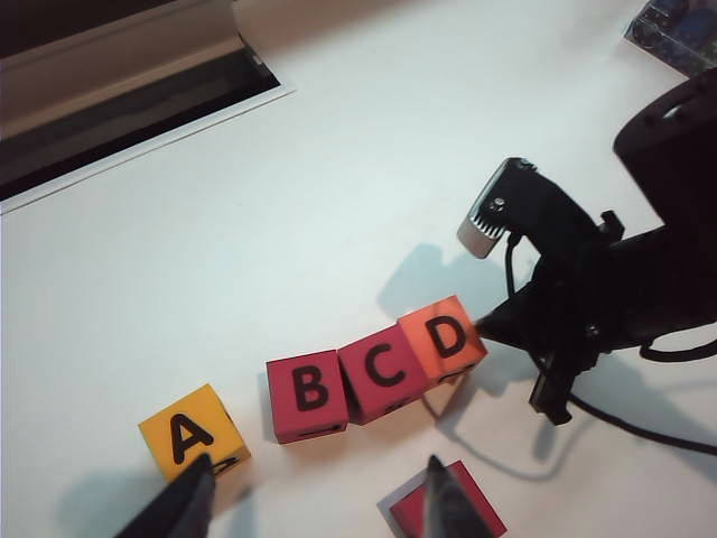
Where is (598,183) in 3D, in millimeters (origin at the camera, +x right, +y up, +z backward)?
(234, 89, -519)

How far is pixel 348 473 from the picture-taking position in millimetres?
378

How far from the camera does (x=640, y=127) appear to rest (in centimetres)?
23.4

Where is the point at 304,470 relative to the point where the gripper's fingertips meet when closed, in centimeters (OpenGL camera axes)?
(-3.8, -10.9, -28.1)

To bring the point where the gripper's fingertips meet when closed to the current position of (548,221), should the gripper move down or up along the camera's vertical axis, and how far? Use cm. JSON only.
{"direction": "up", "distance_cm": 6.6}

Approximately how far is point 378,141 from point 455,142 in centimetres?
8.1

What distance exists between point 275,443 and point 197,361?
0.09 metres

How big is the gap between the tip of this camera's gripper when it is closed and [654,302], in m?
0.23

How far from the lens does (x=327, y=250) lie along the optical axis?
0.46 m

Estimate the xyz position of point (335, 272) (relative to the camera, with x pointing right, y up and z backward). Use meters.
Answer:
(-0.029, -0.002, -0.451)

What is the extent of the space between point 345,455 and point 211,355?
13.2cm

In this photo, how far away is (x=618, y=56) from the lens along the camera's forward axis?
23.88 inches

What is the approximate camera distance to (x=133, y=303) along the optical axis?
16.68 inches

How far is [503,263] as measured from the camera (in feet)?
1.53

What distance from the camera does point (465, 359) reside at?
0.37 m

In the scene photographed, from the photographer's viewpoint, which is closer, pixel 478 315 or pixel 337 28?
pixel 478 315

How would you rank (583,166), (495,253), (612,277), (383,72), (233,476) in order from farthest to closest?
1. (383,72)
2. (583,166)
3. (495,253)
4. (233,476)
5. (612,277)

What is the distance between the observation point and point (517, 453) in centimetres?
39.4

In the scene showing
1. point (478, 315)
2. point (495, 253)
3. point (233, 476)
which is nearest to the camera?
point (233, 476)

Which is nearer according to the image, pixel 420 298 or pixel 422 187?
pixel 420 298

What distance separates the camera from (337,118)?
530mm

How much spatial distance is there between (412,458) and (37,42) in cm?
50.1

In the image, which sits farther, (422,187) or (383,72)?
(383,72)

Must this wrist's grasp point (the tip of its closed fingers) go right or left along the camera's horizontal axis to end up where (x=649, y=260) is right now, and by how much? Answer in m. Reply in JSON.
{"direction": "right", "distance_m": 0.155}

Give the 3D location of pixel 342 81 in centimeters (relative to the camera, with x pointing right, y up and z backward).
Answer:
(-2.8, 20.6, -55.4)

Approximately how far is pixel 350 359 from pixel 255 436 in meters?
0.10

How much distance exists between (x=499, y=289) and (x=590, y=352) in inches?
6.50
